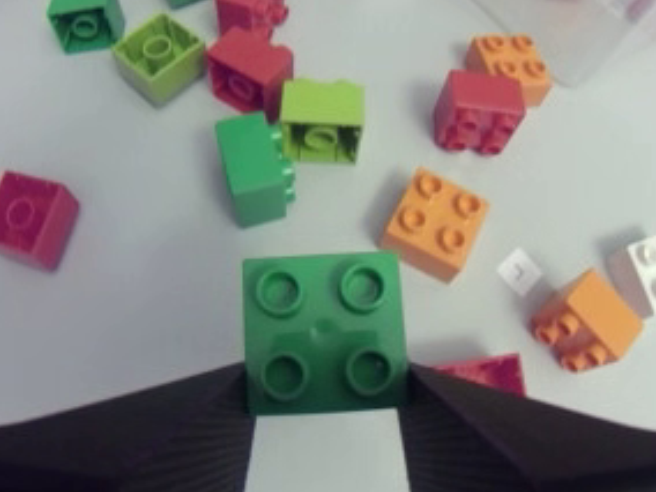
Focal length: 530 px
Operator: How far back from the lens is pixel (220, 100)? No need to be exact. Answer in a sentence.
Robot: Along the camera's viewing axis, pixel (220, 100) is 23 centimeters out.
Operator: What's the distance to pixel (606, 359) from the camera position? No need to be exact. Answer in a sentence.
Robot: From the viewpoint of this photo, pixel (606, 359) is 17 centimeters away.
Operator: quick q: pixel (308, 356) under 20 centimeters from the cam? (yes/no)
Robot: Yes
